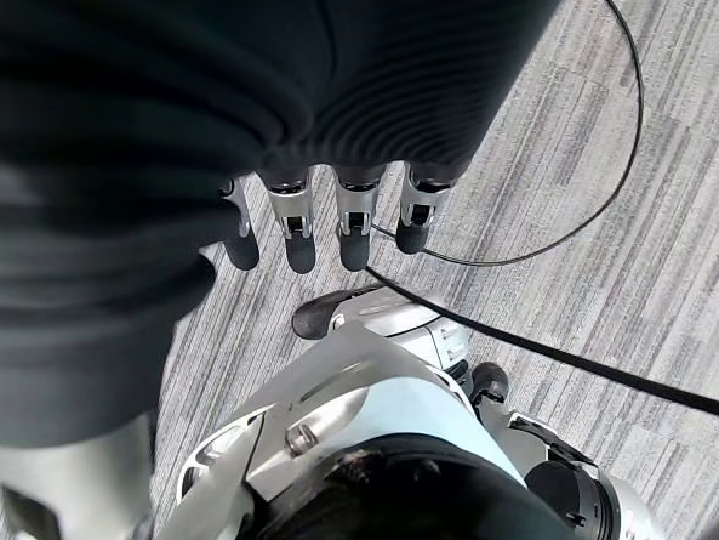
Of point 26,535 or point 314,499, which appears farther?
point 314,499

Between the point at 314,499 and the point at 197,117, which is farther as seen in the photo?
the point at 314,499

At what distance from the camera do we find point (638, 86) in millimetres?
712

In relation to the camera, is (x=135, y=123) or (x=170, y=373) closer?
(x=135, y=123)

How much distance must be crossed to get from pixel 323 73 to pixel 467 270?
0.703m

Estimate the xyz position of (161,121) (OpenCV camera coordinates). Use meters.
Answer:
(-0.024, -0.018, 0.048)

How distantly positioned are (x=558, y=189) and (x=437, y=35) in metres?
0.745

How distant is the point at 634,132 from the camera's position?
0.721 m

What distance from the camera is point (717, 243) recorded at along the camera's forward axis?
2.521 ft

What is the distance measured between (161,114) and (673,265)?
95.5 centimetres

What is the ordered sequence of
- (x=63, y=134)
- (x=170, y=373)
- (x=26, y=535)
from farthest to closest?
(x=170, y=373) → (x=26, y=535) → (x=63, y=134)

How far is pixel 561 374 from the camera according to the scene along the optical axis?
77.8 cm

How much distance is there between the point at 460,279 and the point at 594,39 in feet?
1.512

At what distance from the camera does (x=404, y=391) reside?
0.148 metres

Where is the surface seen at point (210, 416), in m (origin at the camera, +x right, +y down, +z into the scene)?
(-0.275, 0.271, 0.681)

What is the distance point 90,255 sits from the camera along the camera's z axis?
48mm

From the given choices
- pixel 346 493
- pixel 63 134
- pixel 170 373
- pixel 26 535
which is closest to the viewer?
pixel 63 134

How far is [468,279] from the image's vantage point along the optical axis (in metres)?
0.737

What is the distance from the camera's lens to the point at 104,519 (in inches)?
2.61

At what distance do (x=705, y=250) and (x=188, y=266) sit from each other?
0.990m

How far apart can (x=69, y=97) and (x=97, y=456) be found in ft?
0.182

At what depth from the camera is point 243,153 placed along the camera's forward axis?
64 mm

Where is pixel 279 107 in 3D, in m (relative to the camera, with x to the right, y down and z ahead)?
(-0.013, -0.026, 0.062)
